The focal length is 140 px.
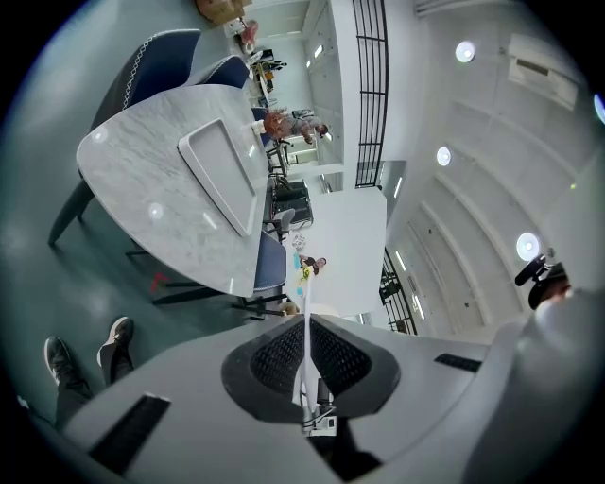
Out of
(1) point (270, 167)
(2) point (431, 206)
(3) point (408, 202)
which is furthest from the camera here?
(3) point (408, 202)

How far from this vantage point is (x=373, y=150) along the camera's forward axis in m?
3.68

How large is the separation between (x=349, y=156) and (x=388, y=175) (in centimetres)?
215.0

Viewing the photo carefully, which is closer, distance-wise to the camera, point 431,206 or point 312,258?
point 312,258

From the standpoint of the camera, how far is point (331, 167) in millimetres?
4059

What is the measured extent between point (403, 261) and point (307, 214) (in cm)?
550.8

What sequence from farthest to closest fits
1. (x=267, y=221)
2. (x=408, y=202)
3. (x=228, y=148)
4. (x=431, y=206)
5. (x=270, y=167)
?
1. (x=408, y=202)
2. (x=431, y=206)
3. (x=270, y=167)
4. (x=267, y=221)
5. (x=228, y=148)

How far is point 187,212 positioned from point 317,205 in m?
4.04

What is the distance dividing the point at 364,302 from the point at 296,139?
19.835 feet

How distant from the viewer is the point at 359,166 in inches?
162.66

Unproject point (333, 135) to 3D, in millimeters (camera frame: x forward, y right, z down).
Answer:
(3876, 920, -3425)

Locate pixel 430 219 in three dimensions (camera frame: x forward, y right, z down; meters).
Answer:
(4.319, 4.753, -0.880)

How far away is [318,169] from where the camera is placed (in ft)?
13.45

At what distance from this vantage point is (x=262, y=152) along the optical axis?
92.6 centimetres

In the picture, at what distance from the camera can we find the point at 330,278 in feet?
9.69

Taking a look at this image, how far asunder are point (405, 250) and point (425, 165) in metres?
3.88

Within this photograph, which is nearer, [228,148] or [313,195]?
[228,148]

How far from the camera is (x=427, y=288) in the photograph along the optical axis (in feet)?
14.56

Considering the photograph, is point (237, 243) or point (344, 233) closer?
point (237, 243)

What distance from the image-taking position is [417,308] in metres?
4.83

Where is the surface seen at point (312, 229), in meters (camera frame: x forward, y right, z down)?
(3.677, 0.212, -0.359)

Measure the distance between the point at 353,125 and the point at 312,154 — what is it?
7.697 feet

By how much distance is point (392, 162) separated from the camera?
4.35m
